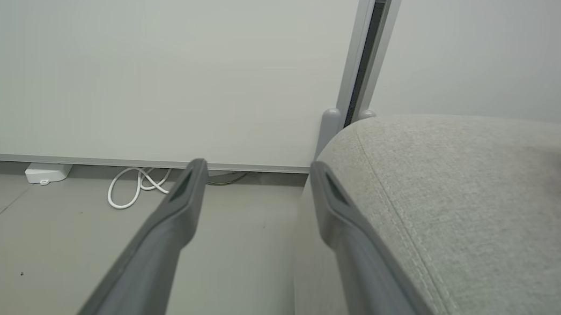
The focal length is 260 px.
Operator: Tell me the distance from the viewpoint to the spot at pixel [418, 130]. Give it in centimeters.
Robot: The spot at pixel [418, 130] appears at a camera distance of 27.4 cm.
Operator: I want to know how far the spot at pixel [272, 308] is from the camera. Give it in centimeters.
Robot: The camera is separated from the spot at pixel [272, 308] by 45.8 cm.
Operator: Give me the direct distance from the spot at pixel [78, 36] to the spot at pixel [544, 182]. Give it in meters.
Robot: The 3D distance between the spot at pixel [78, 36] and the spot at pixel [544, 182] comes to 0.687 m.
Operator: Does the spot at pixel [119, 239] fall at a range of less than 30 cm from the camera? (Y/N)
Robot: N
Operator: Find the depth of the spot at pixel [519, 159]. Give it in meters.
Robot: The spot at pixel [519, 159] has a depth from the camera of 0.218 m.
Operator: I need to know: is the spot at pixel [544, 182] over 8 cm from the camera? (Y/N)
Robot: Y
